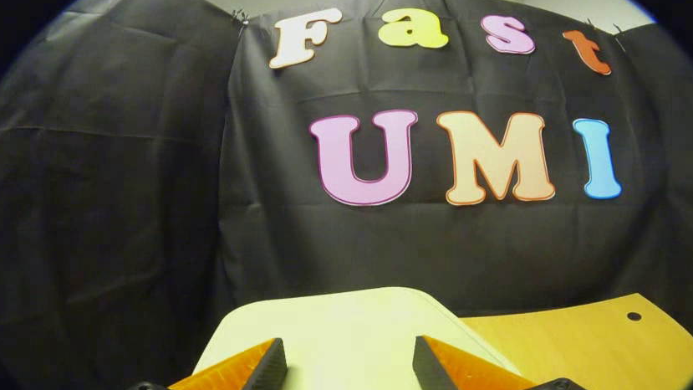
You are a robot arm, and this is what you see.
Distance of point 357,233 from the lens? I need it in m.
Around 0.724 m
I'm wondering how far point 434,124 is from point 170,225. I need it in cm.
Around 77.2 cm
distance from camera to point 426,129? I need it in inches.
Around 26.9 in
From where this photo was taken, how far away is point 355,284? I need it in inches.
Around 28.7 in
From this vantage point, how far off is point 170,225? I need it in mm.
Around 586 mm
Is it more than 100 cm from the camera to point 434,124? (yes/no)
No
